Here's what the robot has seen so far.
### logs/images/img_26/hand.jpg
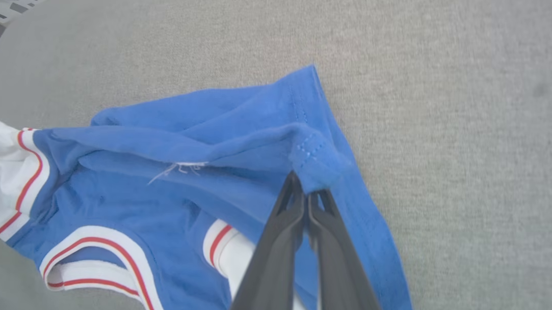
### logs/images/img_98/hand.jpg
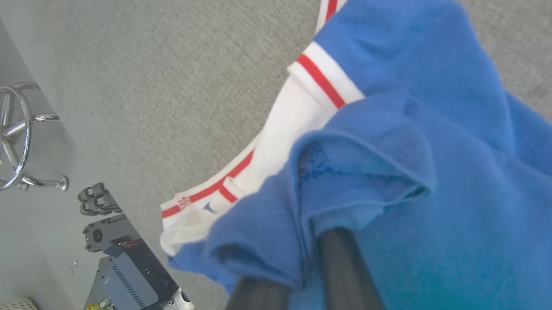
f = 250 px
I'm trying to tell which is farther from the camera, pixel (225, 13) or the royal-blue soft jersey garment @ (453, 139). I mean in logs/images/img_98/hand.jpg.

Pixel (225, 13) is further away.

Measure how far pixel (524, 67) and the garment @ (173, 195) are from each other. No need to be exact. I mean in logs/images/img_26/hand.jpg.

Close to 26 centimeters.

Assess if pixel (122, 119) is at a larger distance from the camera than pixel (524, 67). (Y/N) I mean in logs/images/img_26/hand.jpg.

Y

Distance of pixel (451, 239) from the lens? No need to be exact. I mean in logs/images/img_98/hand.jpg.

Somewhere near 9 centimeters.

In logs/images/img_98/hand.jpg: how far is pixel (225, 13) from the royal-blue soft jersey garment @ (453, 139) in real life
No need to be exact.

approx 14 centimeters

